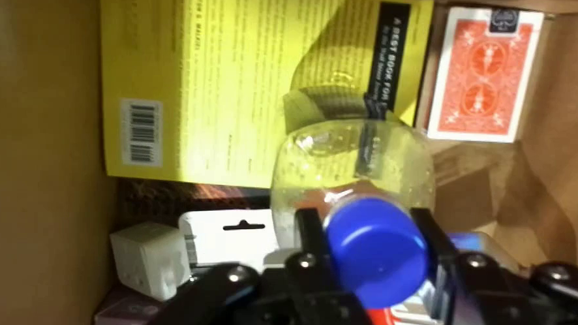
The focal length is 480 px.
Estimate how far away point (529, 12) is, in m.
0.329
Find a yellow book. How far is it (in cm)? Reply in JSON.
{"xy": [252, 72], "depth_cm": 31.4}
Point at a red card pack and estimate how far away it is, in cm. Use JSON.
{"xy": [483, 72], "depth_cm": 34.1}
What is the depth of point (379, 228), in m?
0.139
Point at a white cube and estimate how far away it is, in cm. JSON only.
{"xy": [151, 258], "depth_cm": 34.0}
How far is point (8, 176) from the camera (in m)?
0.213
